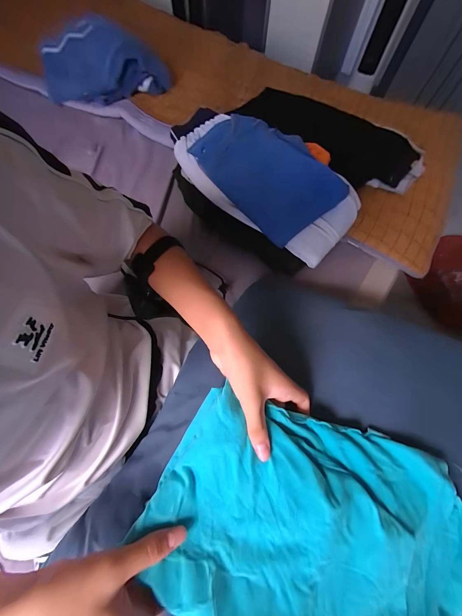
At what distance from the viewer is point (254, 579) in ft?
0.77

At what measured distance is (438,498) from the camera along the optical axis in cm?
27.4

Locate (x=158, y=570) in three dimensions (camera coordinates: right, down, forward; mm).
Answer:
(-65, 236, 228)

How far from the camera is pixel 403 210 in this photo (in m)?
0.64

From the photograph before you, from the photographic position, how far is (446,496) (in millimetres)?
272

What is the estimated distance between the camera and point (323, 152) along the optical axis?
24.92 inches

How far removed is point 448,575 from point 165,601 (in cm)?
28.8

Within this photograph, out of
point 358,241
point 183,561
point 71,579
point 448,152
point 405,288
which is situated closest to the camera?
point 71,579

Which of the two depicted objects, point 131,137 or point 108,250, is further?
point 131,137

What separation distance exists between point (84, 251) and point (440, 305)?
1.33 m

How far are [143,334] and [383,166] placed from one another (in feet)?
2.68

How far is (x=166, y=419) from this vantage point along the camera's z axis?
0.35 metres

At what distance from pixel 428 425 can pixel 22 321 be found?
0.52 meters

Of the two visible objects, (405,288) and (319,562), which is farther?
(405,288)

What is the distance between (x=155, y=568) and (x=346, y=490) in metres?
0.20

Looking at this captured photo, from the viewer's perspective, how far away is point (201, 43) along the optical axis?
94.7cm

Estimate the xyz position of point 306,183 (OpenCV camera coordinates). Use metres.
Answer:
(0.155, -0.256, 0.520)

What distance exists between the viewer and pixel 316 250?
0.51m

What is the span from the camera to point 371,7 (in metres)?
1.24

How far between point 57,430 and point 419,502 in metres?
0.40

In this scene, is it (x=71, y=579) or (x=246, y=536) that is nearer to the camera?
(x=71, y=579)

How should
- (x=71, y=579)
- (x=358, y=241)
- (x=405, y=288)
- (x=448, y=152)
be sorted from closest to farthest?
(x=71, y=579)
(x=358, y=241)
(x=448, y=152)
(x=405, y=288)

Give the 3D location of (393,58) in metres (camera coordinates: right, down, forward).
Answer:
(0.910, -1.394, 1.418)
